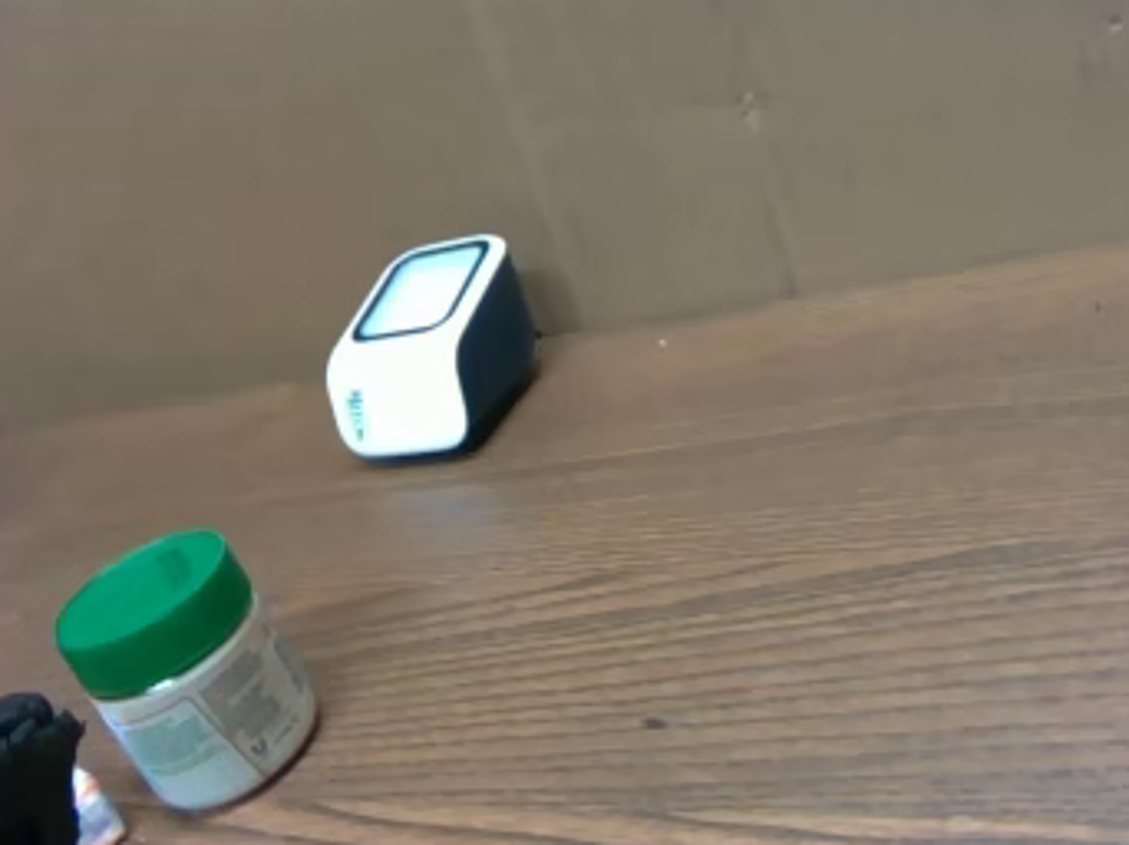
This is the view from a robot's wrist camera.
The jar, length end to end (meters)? roughly 0.101 meters
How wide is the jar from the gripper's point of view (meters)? roughly 0.063 meters
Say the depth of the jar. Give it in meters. roughly 0.371 meters
